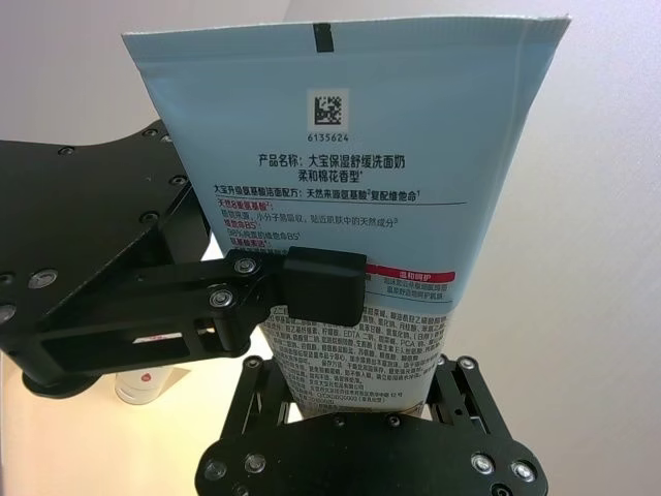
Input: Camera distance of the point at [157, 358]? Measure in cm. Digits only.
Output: 8
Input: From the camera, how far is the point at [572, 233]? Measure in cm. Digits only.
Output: 33
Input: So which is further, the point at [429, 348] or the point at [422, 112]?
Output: point at [429, 348]
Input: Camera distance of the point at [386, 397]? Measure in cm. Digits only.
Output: 12
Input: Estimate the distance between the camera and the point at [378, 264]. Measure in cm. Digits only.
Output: 9
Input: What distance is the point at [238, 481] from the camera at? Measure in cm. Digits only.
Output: 11
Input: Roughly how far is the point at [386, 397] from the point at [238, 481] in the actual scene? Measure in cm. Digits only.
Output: 5
